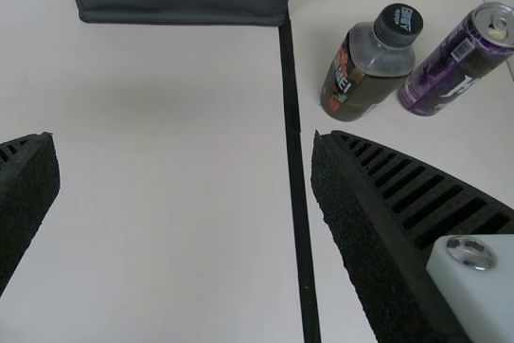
Operator: With a gradient filter shading the upper part of the frame, which of the bottle at pixel (374,62) or the black strip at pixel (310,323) receives heavier shading?
Robot: The bottle
Operator: Trimming the image upward from its lower edge, which of the bottle at pixel (374,62) or the black strip is the last to be trimmed off?
Robot: The bottle
